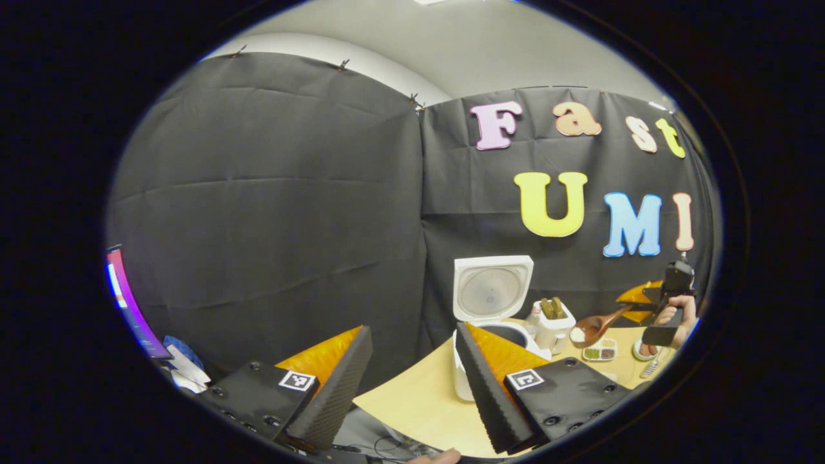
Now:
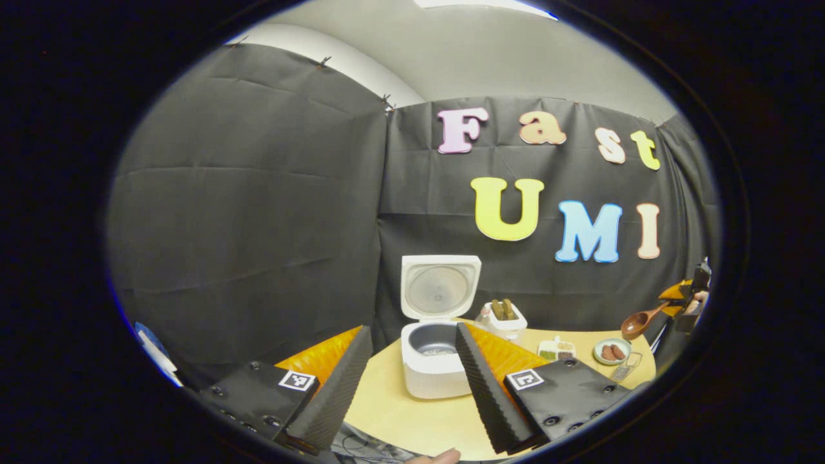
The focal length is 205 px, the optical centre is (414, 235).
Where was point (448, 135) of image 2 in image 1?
[484, 130]
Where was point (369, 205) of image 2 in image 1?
[412, 207]
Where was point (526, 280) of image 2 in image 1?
[574, 278]
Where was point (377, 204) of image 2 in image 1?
[420, 206]
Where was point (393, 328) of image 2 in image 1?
[440, 331]
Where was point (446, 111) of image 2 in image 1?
[478, 106]
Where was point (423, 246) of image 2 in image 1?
[470, 246]
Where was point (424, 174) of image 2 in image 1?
[465, 173]
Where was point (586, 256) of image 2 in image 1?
[632, 250]
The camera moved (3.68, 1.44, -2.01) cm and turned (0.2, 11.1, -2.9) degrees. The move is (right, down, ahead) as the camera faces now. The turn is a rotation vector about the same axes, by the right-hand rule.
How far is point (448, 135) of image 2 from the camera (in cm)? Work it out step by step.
Match in image 1: (484, 130)
Lens distortion: too large to triangulate
Depth by eye ≈ 107.0 cm
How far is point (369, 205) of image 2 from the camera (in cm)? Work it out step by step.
Match in image 1: (412, 207)
Lens distortion: small
With the camera's turn undone = (412, 207) rotated by (-0.2, -11.1, 2.9) degrees = (373, 206)
Disparity in x = 373 - 369 = 4 px, too small to triangulate
Depth by eye ≈ 115.5 cm
